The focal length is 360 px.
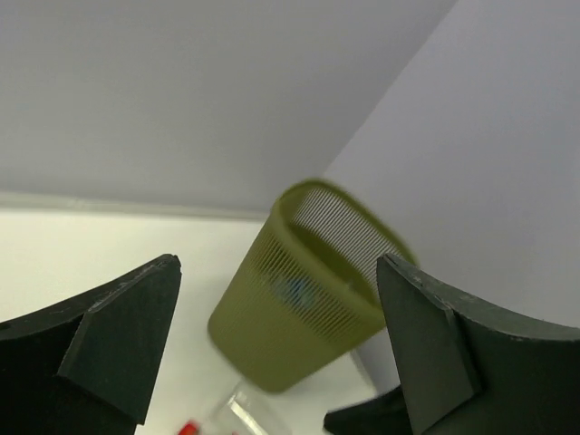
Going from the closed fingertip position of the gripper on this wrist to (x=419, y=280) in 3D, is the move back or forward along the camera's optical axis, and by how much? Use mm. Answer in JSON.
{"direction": "back", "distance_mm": 40}

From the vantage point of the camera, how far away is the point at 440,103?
71.4 cm

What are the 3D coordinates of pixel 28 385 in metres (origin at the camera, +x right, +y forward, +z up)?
(-0.050, 0.066, -0.031)

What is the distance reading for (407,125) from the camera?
2.527 ft

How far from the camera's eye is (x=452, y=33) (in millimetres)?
698

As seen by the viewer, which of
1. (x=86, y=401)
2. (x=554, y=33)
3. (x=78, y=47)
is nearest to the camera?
(x=86, y=401)

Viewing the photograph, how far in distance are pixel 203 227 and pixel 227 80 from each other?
314 millimetres

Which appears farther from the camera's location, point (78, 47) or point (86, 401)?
point (78, 47)

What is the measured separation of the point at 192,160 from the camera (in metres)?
0.749

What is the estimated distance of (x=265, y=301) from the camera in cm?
52.2

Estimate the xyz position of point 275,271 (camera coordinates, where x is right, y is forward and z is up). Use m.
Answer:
(-0.023, 0.489, -0.067)

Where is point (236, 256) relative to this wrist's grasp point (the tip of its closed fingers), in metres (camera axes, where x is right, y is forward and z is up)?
(-0.118, 0.627, -0.057)

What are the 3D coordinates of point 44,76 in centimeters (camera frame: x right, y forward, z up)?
(-35.6, 50.3, 21.0)

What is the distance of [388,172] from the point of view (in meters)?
0.805

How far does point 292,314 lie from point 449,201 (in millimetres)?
403

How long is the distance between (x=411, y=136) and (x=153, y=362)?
2.447 feet

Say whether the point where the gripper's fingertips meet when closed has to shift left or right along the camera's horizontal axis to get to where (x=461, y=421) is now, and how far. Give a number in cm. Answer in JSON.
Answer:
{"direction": "right", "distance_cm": 4.4}

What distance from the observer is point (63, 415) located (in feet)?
0.251

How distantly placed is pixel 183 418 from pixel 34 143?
1.620 feet

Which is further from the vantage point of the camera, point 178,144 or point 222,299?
point 178,144

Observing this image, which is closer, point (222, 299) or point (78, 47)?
point (78, 47)

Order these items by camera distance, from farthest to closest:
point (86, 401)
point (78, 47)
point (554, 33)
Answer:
point (554, 33) > point (78, 47) > point (86, 401)

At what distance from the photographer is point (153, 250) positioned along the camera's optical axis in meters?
0.667

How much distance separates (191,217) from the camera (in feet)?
2.564

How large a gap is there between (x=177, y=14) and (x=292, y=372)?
577 millimetres

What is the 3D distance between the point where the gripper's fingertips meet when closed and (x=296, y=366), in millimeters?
464

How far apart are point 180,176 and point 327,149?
36.9 centimetres
